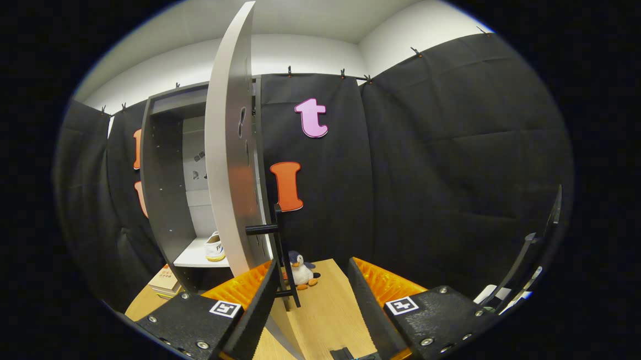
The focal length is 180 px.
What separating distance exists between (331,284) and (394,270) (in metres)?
0.631

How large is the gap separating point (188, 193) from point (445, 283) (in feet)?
4.726

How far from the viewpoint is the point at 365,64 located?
1343mm

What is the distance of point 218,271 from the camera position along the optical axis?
0.605m

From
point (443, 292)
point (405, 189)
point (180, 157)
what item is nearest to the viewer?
point (443, 292)

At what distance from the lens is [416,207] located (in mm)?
922

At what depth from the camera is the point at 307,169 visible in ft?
3.636

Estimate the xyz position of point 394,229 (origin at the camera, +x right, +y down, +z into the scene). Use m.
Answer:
(0.488, 0.370, 1.076)

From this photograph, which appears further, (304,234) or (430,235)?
(304,234)

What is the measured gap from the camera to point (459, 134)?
640 mm

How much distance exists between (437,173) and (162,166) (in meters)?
1.185

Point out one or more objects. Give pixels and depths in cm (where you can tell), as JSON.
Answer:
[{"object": "wooden floor", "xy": [325, 316], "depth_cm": 47.3}, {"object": "cabinet door", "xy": [229, 157]}, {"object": "open shoe cabinet", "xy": [167, 184], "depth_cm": 46.6}]

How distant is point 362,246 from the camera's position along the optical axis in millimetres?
1222

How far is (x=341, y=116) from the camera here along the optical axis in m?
1.129

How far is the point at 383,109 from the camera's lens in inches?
40.63

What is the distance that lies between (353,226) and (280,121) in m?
0.918

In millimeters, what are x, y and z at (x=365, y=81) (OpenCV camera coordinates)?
(350, -876, 1170)

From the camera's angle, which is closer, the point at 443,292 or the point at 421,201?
the point at 443,292
